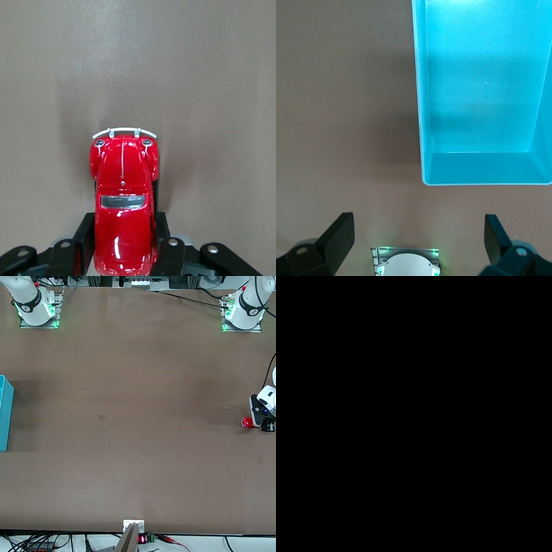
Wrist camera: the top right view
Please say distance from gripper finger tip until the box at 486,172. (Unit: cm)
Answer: about 28.9 centimeters
